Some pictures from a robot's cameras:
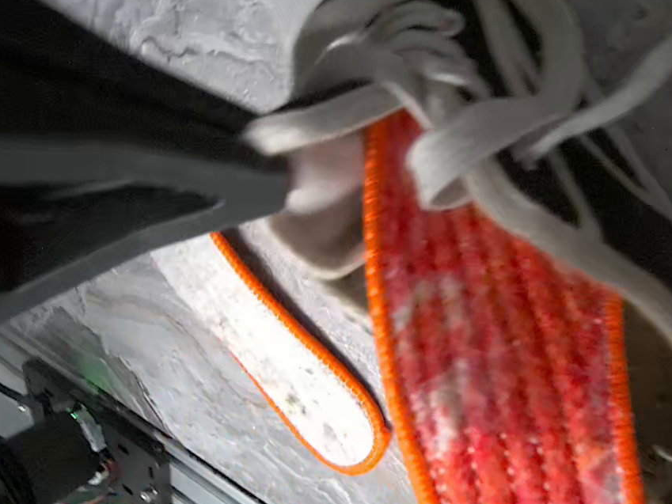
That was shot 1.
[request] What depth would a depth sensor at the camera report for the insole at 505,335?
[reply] approx. 13.3 cm
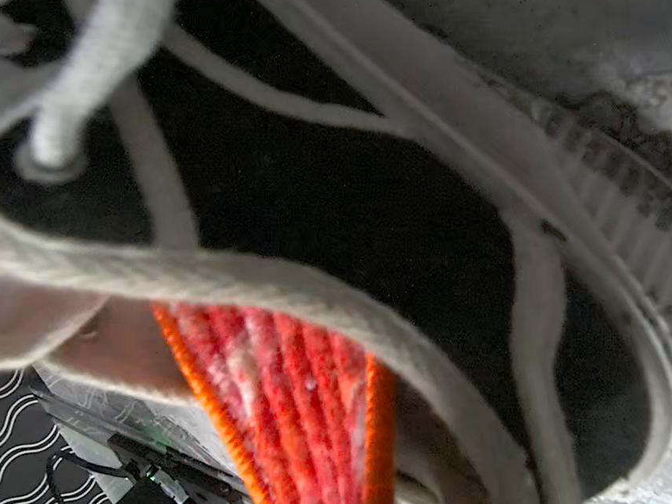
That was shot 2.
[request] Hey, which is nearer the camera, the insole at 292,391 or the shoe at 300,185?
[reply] the shoe
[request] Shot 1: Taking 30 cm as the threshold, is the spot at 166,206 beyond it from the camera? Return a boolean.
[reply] false
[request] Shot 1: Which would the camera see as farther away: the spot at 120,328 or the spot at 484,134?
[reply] the spot at 120,328
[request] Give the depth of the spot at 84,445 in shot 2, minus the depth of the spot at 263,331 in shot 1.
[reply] 35.5 cm
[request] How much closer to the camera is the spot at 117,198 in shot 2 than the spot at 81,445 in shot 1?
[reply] 36.5 cm
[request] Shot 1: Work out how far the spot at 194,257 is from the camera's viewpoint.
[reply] approx. 32.3 cm
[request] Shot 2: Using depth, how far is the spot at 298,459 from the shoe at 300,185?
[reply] approx. 6.6 cm
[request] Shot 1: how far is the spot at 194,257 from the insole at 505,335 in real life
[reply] approx. 22.8 cm
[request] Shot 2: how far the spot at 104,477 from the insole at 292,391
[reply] approx. 64.6 cm
